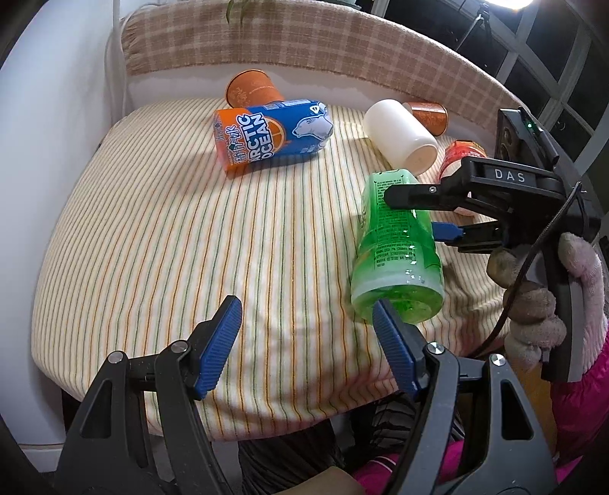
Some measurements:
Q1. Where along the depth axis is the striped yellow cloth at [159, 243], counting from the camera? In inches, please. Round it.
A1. 7 in

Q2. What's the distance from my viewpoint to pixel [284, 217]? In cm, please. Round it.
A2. 21 cm

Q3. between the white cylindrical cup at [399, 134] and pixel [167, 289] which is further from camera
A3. the white cylindrical cup at [399, 134]

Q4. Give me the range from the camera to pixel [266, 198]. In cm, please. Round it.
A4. 22 cm

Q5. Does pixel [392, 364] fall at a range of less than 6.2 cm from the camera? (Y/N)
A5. N

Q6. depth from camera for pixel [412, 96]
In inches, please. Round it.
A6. 14 in

